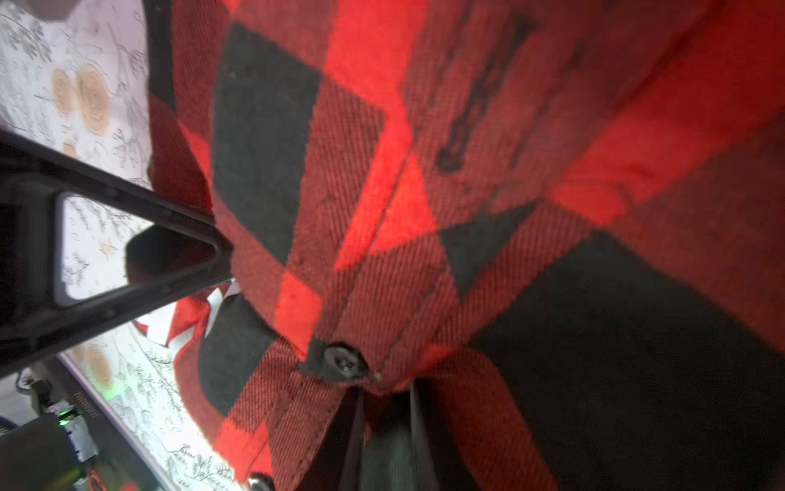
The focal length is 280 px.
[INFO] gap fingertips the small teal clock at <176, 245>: not in the image
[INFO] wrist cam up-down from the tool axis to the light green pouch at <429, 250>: not in frame
